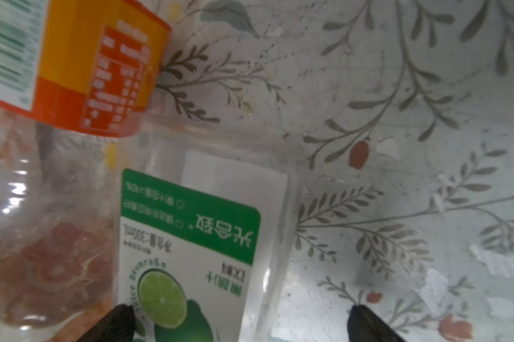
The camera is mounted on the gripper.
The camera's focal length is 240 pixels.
Prompt: Camera's-eye view: which sideways move, right or left, would risk hitting the orange label at pixel <62, 44>?
1: left
2: right
Response: 1: left

Prompt: If the picture were mirrored horizontally, on which side of the green lime label at pixel <213, 222> would the orange label at pixel <62, 44> show up, left or right?
1: left
2: right
Response: 2: right

